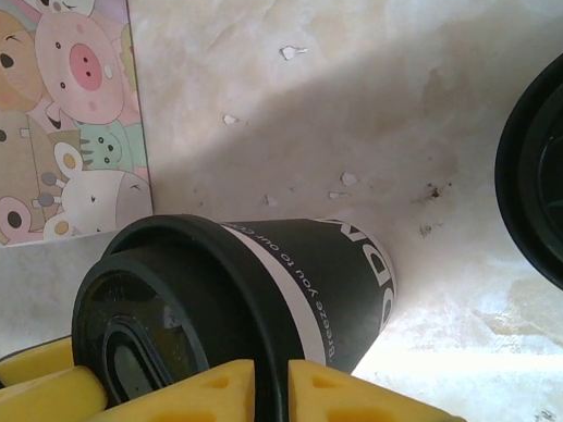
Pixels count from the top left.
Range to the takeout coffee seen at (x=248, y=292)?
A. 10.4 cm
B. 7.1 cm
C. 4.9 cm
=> A
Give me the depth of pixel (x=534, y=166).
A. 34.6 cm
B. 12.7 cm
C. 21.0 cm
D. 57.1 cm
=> B
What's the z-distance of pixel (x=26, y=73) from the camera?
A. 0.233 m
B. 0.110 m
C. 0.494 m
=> A
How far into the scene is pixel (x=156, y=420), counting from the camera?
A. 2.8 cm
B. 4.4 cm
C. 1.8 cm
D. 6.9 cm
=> D
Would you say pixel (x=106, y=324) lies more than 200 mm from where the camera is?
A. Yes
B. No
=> B
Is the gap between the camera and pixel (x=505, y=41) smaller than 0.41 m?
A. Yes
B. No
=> A
